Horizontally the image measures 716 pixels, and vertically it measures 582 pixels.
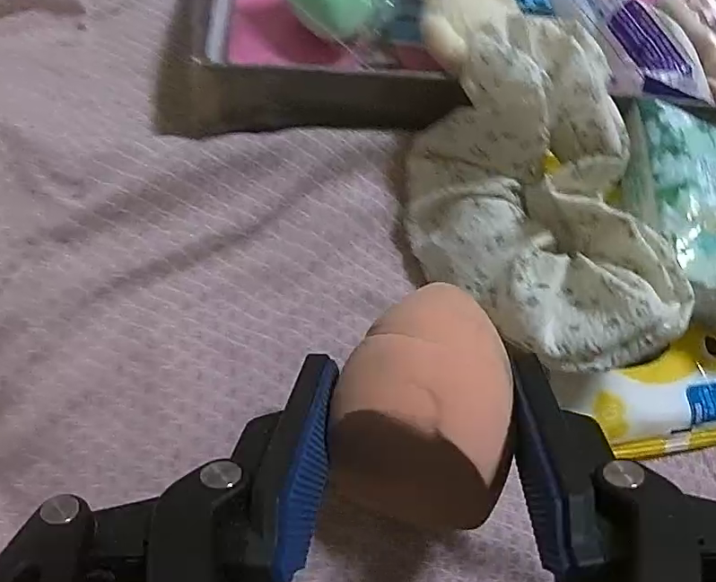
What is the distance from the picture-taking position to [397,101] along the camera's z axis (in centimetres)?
16.9

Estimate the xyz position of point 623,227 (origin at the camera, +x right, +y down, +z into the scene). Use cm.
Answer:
(7.3, -1.6, 13.9)

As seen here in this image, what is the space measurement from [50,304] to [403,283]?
10.6cm

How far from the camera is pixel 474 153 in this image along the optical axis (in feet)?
0.518

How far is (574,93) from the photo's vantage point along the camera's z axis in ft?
0.466

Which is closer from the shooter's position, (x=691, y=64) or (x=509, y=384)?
(x=509, y=384)

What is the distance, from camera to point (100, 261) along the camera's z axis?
14.9 cm

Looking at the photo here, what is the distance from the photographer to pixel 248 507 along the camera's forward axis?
0.078 meters

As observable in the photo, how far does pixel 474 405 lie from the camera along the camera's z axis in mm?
94

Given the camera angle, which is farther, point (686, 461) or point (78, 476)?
point (686, 461)

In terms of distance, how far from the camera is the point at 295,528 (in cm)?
7.8

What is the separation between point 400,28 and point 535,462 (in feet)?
0.594

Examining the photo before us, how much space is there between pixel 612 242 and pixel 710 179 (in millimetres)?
56

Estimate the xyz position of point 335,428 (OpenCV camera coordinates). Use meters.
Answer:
(-0.005, 0.026, 0.102)

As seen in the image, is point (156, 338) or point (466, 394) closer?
point (466, 394)

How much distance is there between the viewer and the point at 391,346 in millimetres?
103

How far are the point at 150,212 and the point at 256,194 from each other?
3.3cm

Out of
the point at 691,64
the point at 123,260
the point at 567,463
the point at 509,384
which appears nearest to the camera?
the point at 567,463

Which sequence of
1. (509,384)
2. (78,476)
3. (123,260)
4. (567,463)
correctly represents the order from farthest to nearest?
(123,260)
(78,476)
(509,384)
(567,463)

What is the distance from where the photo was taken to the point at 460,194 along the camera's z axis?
159 millimetres

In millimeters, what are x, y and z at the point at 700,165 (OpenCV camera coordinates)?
(115, -40, 157)

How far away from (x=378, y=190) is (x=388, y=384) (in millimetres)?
94

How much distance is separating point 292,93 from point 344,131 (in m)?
0.021
